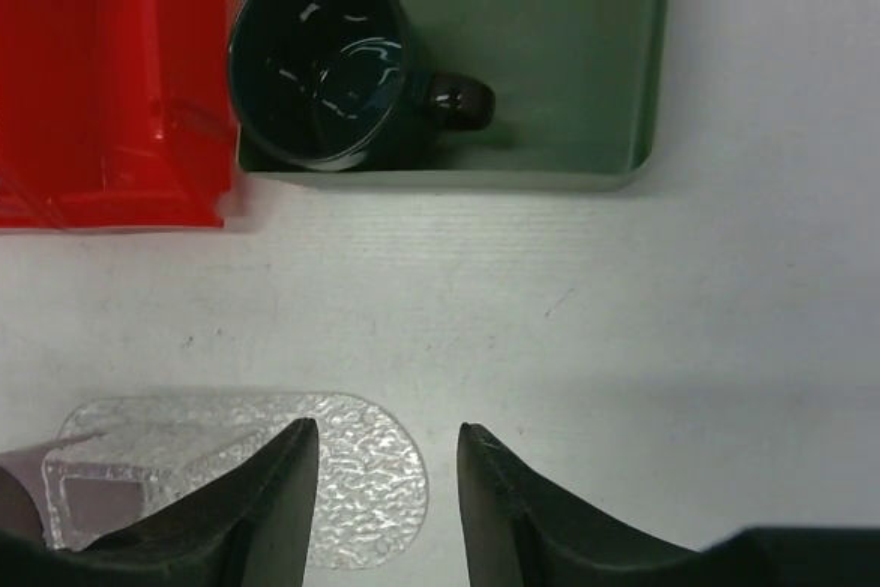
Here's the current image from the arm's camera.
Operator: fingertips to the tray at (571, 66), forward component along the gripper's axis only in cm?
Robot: 22.7 cm
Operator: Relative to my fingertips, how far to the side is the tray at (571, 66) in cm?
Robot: Right 9.3 cm
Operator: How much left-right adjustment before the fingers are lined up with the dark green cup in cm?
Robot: Left 3.0 cm
